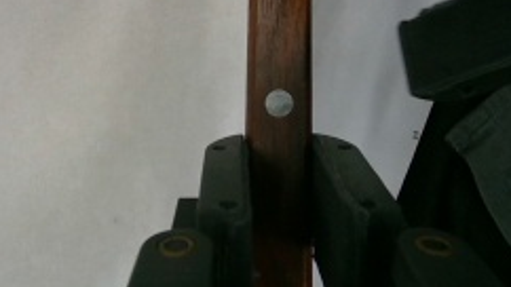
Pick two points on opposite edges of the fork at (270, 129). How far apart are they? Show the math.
Actual size ~ 1.3 cm
Edge pixels: (245, 129), (311, 129)
Apparent size = 311 - 245 = 66 px
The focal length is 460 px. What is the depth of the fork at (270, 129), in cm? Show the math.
Depth = focal length * actual size / apparent size = 460 * 1.3 / 66 = 9.1 cm
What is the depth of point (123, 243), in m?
0.151
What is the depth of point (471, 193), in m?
0.220
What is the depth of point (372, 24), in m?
0.158
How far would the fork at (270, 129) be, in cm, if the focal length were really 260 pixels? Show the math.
Depth = focal length * actual size / apparent size = 260 * 1.3 / 66 = 5.1 cm
